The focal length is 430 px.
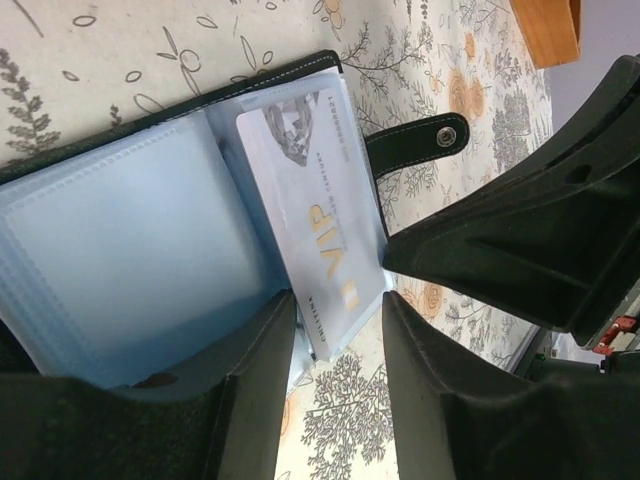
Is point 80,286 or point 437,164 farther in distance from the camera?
point 437,164

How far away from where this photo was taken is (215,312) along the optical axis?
12.7 cm

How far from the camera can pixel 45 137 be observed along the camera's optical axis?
3.95 inches

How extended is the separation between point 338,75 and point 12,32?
10.2 centimetres

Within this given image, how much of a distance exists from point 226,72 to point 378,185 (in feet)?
0.320

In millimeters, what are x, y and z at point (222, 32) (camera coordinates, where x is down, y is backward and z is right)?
(-66, -139, -31)

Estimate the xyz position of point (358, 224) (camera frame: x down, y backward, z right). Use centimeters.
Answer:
(-0.6, -17.1, 1.6)

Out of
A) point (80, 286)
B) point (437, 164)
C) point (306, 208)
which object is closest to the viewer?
point (80, 286)

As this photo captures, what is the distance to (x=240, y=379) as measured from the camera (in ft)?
0.244

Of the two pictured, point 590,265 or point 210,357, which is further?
point 590,265

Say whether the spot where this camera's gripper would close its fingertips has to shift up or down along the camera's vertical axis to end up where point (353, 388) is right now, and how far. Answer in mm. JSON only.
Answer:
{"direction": "down", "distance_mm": 47}

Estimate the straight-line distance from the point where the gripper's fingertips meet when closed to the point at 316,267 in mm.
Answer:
14

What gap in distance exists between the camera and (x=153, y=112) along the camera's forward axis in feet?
0.397

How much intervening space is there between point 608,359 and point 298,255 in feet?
1.312

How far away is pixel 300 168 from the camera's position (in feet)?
0.475

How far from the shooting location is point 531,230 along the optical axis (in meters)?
0.161

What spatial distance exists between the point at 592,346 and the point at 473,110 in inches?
8.75

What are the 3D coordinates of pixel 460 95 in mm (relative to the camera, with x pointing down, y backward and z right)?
(-104, -305, 102)

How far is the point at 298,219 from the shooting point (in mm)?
144

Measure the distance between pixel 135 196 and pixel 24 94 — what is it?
3.1 cm

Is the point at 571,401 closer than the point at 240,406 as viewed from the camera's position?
Yes

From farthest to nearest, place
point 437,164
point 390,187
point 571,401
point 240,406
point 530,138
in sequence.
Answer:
point 530,138 → point 437,164 → point 390,187 → point 240,406 → point 571,401

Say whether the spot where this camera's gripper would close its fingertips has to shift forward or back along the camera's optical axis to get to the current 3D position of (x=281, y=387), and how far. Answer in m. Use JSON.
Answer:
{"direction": "back", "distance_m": 0.036}

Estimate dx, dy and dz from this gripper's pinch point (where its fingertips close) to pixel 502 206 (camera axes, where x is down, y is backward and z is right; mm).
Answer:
(-33, -7, 61)

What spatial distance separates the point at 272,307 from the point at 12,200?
0.065 meters

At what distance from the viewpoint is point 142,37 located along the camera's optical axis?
0.119 meters

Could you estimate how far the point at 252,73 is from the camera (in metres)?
0.149
